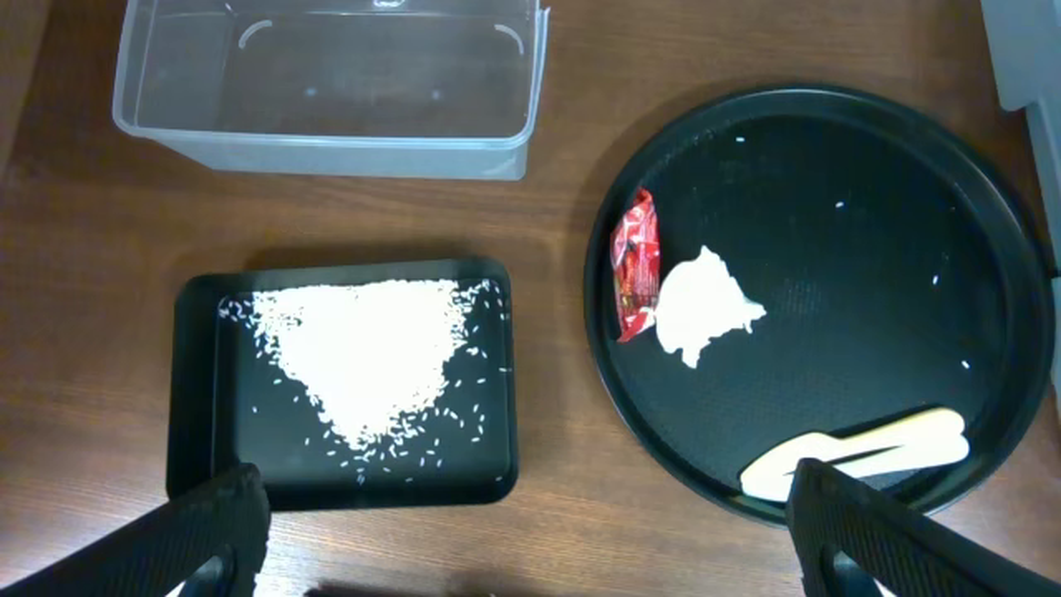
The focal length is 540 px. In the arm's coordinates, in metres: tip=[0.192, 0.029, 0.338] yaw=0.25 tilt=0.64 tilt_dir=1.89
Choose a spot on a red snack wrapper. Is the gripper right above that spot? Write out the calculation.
Red snack wrapper: at (635, 237)
Spot straight below the gripper: (550, 420)
Offset right in the picture ≈ 0.065 m
Offset up in the picture ≈ 0.142 m
Picture right, in the arm's axes = (cos(yaw), sin(yaw)) = (cos(0.25), sin(0.25)) = (0.969, 0.247)
Picture up, in the arm's axes = (-sin(yaw), cos(yaw)) = (-0.247, 0.969)
Move = offset right × picture right + offset up × picture up = 0.065 × (0.969, 0.247) + 0.142 × (-0.247, 0.969) = (0.028, 0.154) m
Goal = tip + move = (0.192, 0.029) + (0.028, 0.154) = (0.220, 0.183) m
Length of the move = √(0.028² + 0.154²) = 0.157 m
Lined up (within 0.02 m)? 0.157 ≥ 0.02, so no
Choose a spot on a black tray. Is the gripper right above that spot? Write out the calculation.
Black tray: at (237, 420)
Spot straight below the gripper: (550, 420)
Offset right in the picture ≈ -0.259 m
Offset up in the picture ≈ -0.004 m
Picture right, in the arm's axes = (cos(yaw), sin(yaw)) = (cos(0.25), sin(0.25)) = (0.969, 0.247)
Picture up, in the arm's axes = (-sin(yaw), cos(yaw)) = (-0.247, 0.969)
Move = offset right × picture right + offset up × picture up = -0.259 × (0.969, 0.247) + (-0.004) × (-0.247, 0.969) = (-0.250, -0.068) m
Goal = tip + move = (0.192, 0.029) + (-0.250, -0.068) = (-0.058, -0.039) m
Length of the move = √((-0.250)² + (-0.068)²) = 0.259 m
Lined up (within 0.02 m)? 0.259 ≥ 0.02, so no
